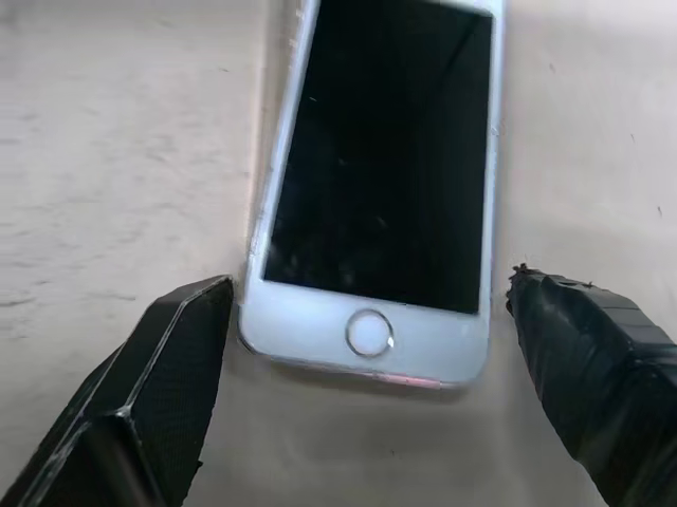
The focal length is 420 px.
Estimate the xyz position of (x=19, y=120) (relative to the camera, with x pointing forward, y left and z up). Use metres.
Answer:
(0.106, 0.081, 0.034)

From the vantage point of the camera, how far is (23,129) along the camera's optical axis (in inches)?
4.14

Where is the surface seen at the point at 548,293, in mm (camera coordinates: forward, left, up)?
(82, -43, -8)

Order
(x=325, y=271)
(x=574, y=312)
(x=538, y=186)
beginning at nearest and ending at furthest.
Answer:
1. (x=574, y=312)
2. (x=325, y=271)
3. (x=538, y=186)

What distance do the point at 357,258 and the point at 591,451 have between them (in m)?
0.058

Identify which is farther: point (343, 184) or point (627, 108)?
point (627, 108)

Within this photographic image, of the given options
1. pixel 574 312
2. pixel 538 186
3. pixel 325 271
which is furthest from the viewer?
pixel 538 186

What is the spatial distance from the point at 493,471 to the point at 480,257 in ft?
0.170

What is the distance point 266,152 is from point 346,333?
5.4 centimetres

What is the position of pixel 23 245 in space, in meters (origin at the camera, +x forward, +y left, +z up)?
(0.099, 0.074, 0.002)

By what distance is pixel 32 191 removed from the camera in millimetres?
102

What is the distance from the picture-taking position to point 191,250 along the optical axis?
0.104 m

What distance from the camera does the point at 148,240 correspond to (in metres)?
0.104

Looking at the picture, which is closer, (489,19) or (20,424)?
(20,424)

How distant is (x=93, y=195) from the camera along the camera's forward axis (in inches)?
4.10

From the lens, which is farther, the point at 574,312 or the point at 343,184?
the point at 343,184

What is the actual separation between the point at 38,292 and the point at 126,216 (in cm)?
2.6

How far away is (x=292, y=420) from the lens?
96 mm

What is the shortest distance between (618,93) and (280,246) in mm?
122

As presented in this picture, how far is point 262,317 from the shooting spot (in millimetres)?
92

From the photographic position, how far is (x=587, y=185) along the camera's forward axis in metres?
0.124

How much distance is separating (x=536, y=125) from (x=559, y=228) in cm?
3.3

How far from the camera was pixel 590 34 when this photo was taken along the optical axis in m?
0.137
